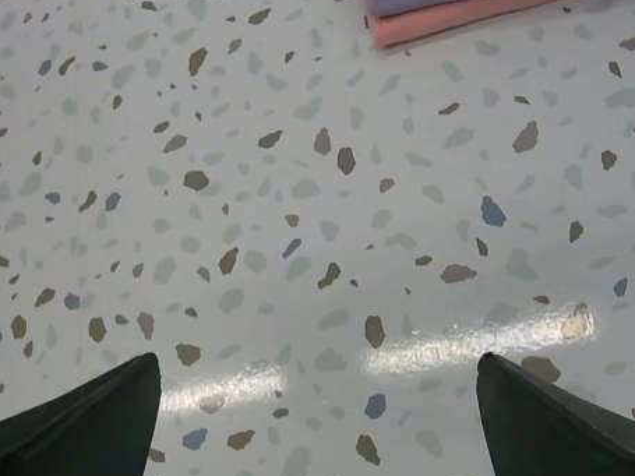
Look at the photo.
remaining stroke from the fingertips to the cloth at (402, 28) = 0.291 metres.
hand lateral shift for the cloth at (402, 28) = 0.054 metres right.
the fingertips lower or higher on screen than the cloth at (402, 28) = Lower.
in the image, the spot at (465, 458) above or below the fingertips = Below.
